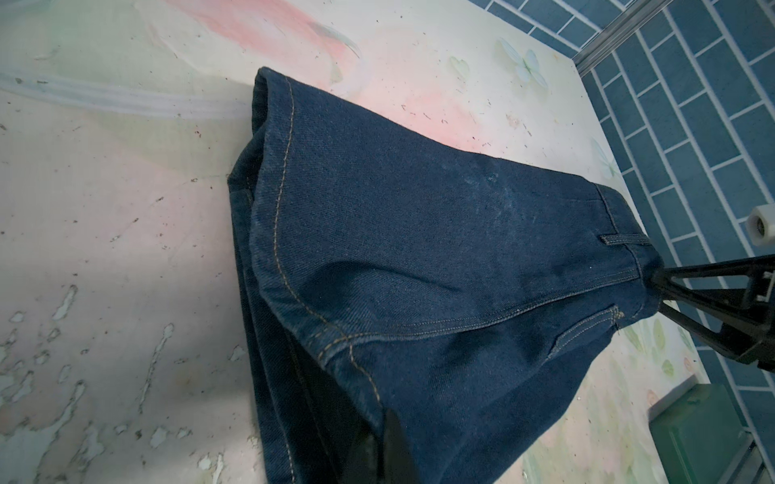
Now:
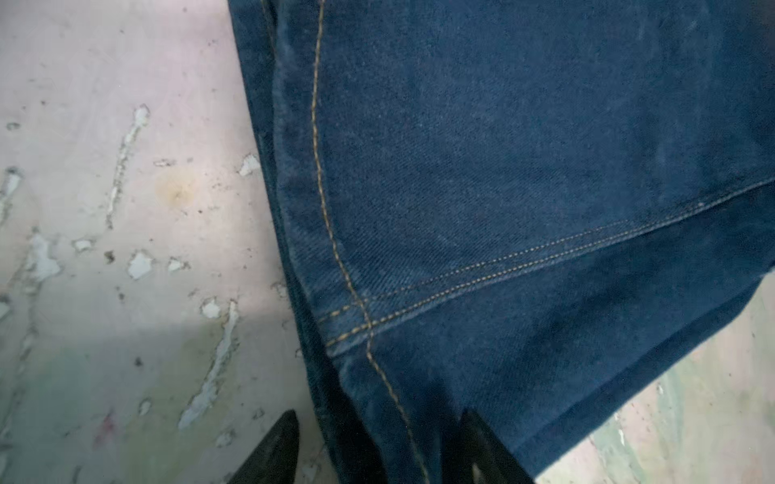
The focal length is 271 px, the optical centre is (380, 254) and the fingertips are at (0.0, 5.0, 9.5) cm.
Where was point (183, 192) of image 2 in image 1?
[192, 380]
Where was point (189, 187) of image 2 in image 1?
[196, 375]
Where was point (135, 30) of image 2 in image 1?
[170, 275]
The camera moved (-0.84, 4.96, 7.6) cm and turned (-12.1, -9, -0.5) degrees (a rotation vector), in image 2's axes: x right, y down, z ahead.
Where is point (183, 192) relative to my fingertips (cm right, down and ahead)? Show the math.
Match in image 1: (192, 380)
Lens distortion: small, but non-square pixels can throw off triangulation
Depth ≈ 9.5 cm
Right of the camera ≈ -6.9 cm
Down from the camera ≈ -2.0 cm
From the fingertips = (right, down, depth) − fingertips = (-6.9, -2.0, 9.5) − (0.0, 5.0, 9.5) = (-6.9, -7.0, 0.0) cm
Between the fingers? no
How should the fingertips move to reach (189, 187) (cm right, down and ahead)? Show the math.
Match in image 1: (196, 375)
Lens distortion: small, but non-square pixels can throw off triangulation
Depth ≈ 9.6 cm
Right of the camera ≈ -6.8 cm
Down from the camera ≈ -2.2 cm
From the fingertips = (right, down, depth) − fingertips = (-6.8, -2.2, 9.6) − (0.0, 5.0, 9.5) = (-6.8, -7.2, 0.1) cm
Between the fingers? no
